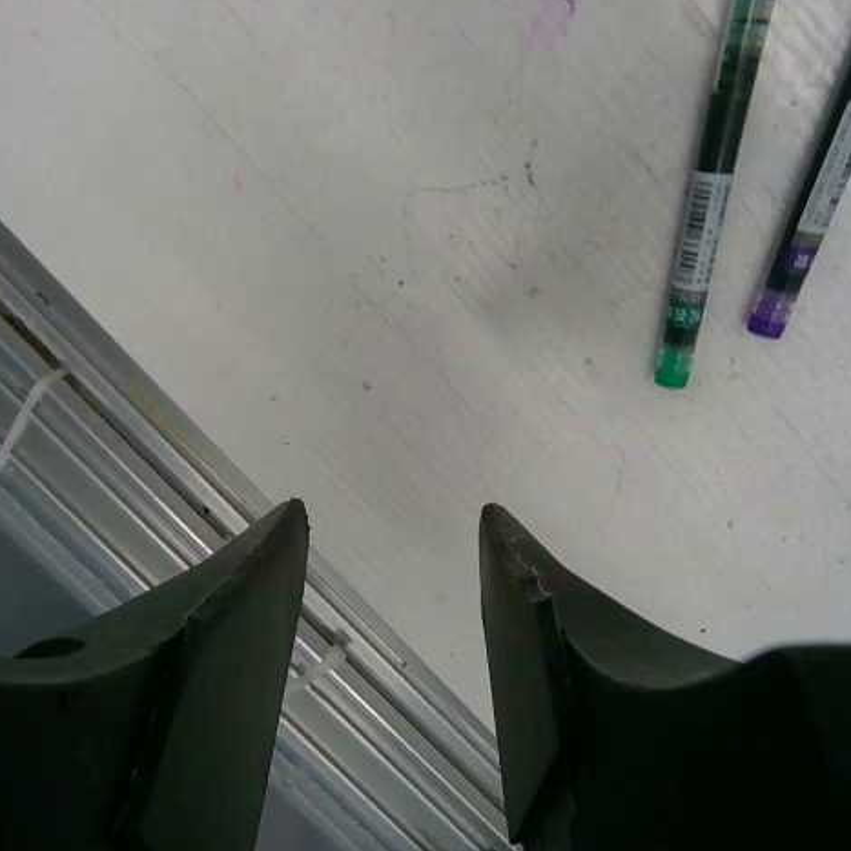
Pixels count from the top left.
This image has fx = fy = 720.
Operator: Which way should the end effector shift to line up with the green pen, left or right?
Robot: right
Operator: I need the approach-axis distance from the fingertips to the green pen. In cm, please. Roughly is fine. Just the number.
Robot: 10
Operator: My fingers vs the green cap: how far apart, left to right, in cm? Roughly is fine. Just the number. Positive means right.
Robot: 8
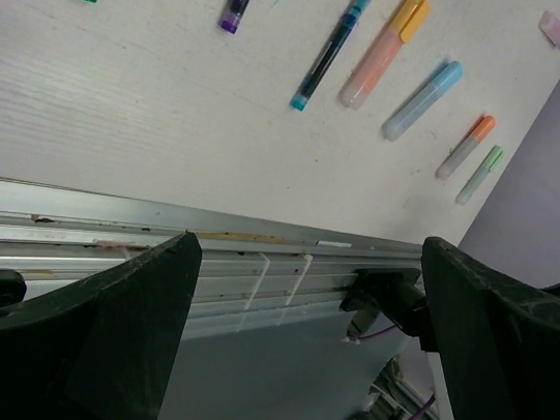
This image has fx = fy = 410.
Operator: Which way should the end effector shift to line up with the orange-capped highlighter @ x=415, y=8, left or right?
Robot: right
Operator: I need the approach-axis distance from the fingertips to the blue highlighter @ x=401, y=121. In cm, please. Roughly is fine. Just the number.
Robot: 26
Operator: My fingers vs the blue highlighter @ x=401, y=121: how far apart, left to right, in cm? Roughly is fine. Just the number. Positive means right.
Robot: 9
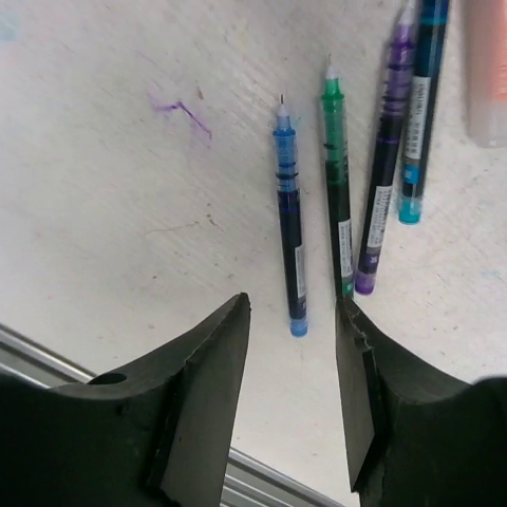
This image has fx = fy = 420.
Operator: Which way should the end effector shift to line up with the green pen, left or right?
Robot: right
Operator: I need the approach-axis distance from the fingertips to the green pen. In cm, please. Roughly is fine. Just the number.
Robot: 6
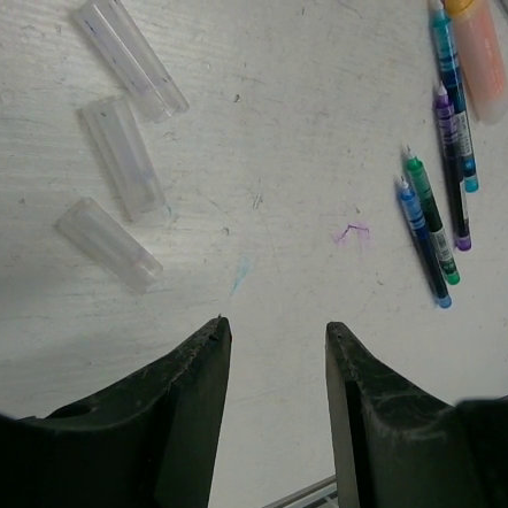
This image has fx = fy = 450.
Operator: Which way should the end effector shift to line up with the green pen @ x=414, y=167, left or right?
Robot: right
Operator: I need the approach-axis distance from the fingertips to the green pen. In cm, please. Roughly is fine. Just the number.
Robot: 13
